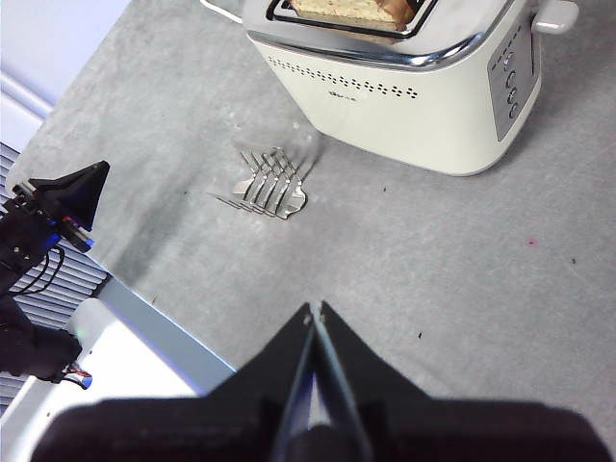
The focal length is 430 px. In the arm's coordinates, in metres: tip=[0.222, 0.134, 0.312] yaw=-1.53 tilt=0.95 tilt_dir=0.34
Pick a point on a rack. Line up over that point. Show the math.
Rack: pixel (270, 183)
Spot straight below the gripper: (447, 429)
Gap right in the image ≈ -0.177 m
Gap up in the image ≈ 0.285 m
Image right, in the arm's axes = (cos(yaw), sin(yaw)) = (cos(-1.53), sin(-1.53)) = (0.041, -0.999)
Image up, in the arm's axes = (-sin(yaw), cos(yaw)) = (0.999, 0.041)
Move = gap right × image right + gap up × image up = -0.177 × (0.041, -0.999) + 0.285 × (0.999, 0.041) = (0.277, 0.189) m
New position = tip + move = (0.222, 0.134) + (0.277, 0.189) = (0.499, 0.323) m
Distance to move = √(0.277² + 0.189²) = 0.335 m
Lined up already (within 0.02 m)? 0.335 ≥ 0.02, so no
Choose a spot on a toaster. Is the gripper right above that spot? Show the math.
Toaster: pixel (403, 87)
Spot straight below the gripper: (447, 429)
Gap right in the image ≈ 0.017 m, after correcting for the viewing angle (in raw pixels, the point is left of the landing spot)
Gap up in the image ≈ 0.223 m
Image right, in the arm's axes = (cos(yaw), sin(yaw)) = (cos(-1.53), sin(-1.53)) = (0.041, -0.999)
Image up, in the arm's axes = (-sin(yaw), cos(yaw)) = (0.999, 0.041)
Move = gap right × image right + gap up × image up = 0.017 × (0.041, -0.999) + 0.223 × (0.999, 0.041) = (0.223, -0.008) m
New position = tip + move = (0.222, 0.134) + (0.223, -0.008) = (0.445, 0.126) m
Distance to move = √(0.223² + (-0.008)²) = 0.223 m
Lined up (within 0.02 m)? 0.223 ≥ 0.02, so no
